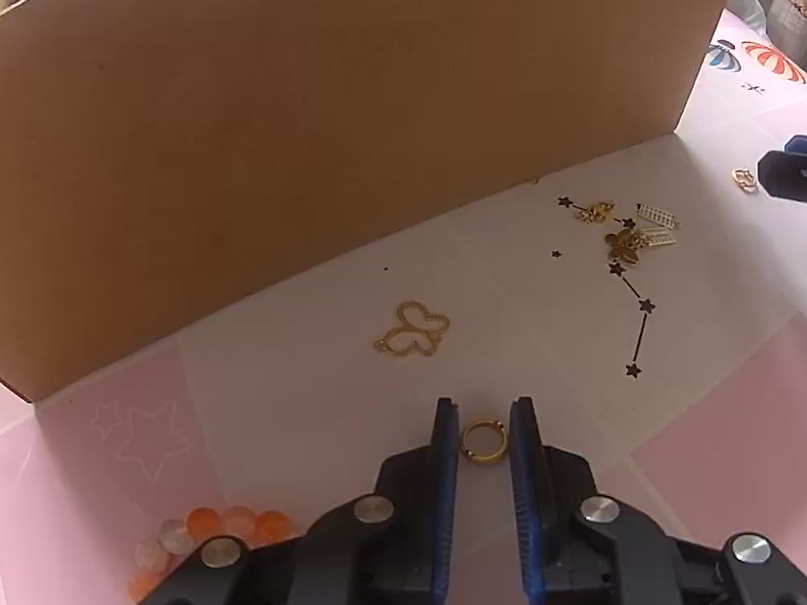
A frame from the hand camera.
For the open cardboard box at pixel 283,112 to get to the gold butterfly outline charm, it must be dragged across the image to the right.
In this shot, the vertical image direction of the open cardboard box at pixel 283,112 with respect to the gold butterfly outline charm is up.
